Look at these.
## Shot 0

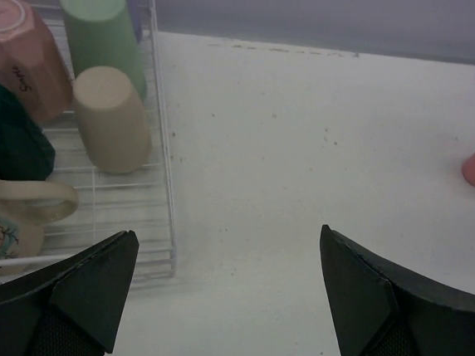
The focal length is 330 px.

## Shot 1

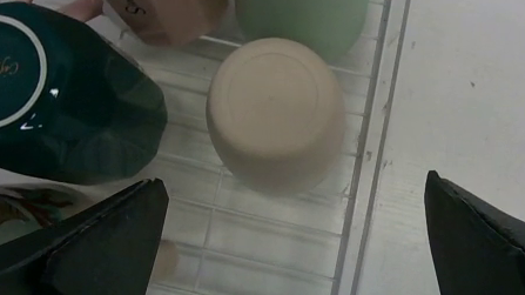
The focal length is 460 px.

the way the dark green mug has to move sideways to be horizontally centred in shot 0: right.
